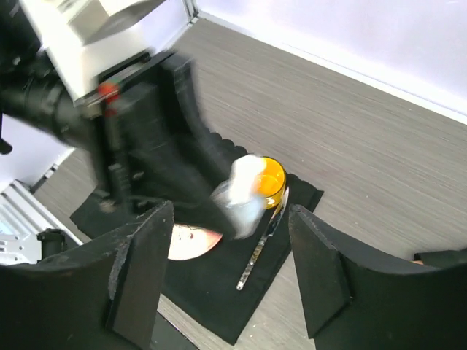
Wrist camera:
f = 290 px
From the camera's view, to which side is the yellow cup displaced from the gripper, left or right?
A: right B: left
A: right
If horizontal pixel positions are counted from the image's right edge, is the yellow cup's value smaller or larger than the gripper's?
A: smaller B: larger
A: smaller
